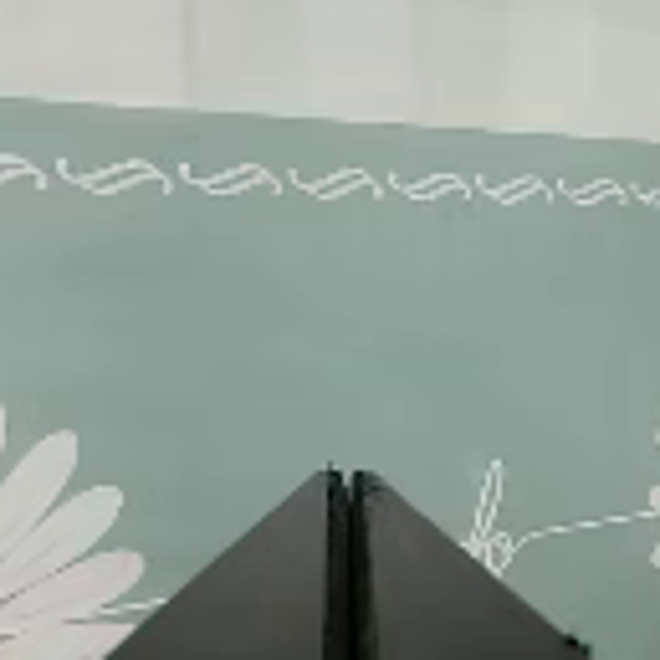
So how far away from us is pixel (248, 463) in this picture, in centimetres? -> 34.7
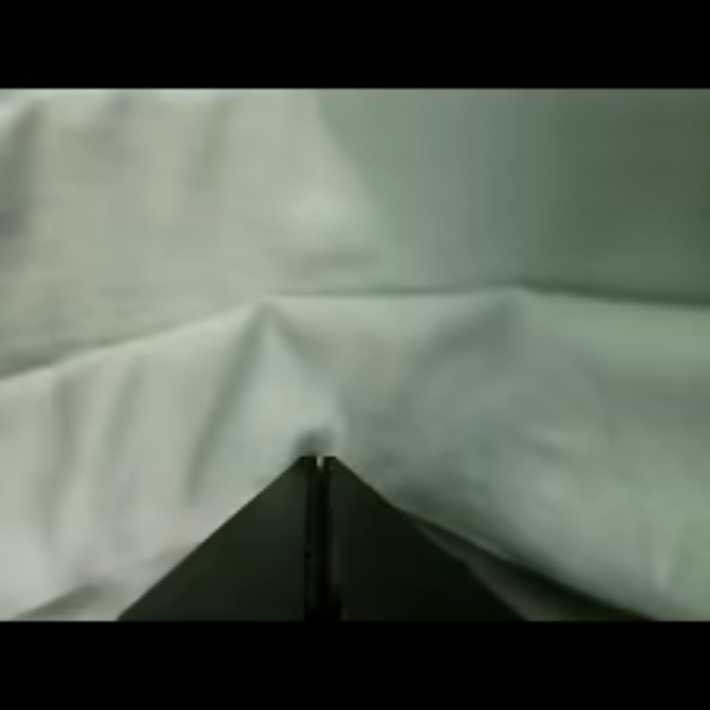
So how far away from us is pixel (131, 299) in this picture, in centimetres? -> 18.6
